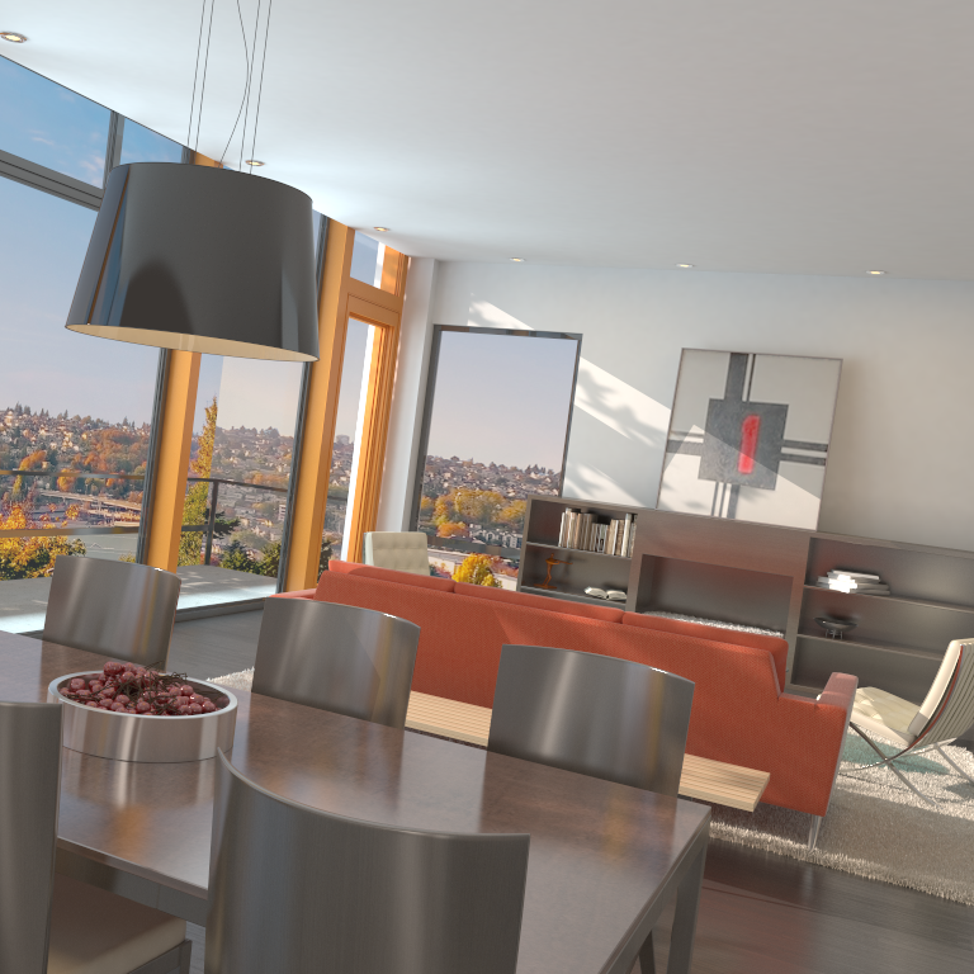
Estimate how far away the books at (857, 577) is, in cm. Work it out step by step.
Endpoints: (826, 575), (881, 579)
Actual span ≈ 39.8 cm
Span in the image = √((881 − 826)² + (579 − 575)²) = 55 px
Focal length ≈ 1120 px
Distance from the camera = focal length × actual span ÷ span in the image = 1120 × 39.8 ÷ 55 = 810.5 cm
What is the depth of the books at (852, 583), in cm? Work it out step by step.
Endpoints: (817, 578), (888, 593)
Actual span ≈ 52.9 cm
Span in the image = √((888 − 817)² + (593 − 578)²) = 73 px
Distance from the camera = focal length × actual span ÷ span in the image = 1120 × 52.9 ÷ 73 = 811.6 cm
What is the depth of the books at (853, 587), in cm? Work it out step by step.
Endpoints: (816, 583), (890, 591)
Actual span ≈ 54.4 cm
Span in the image = √((890 − 816)² + (591 − 583)²) = 74 px
Distance from the camera = focal length × actual span ÷ span in the image = 1120 × 54.4 ÷ 74 = 823.4 cm
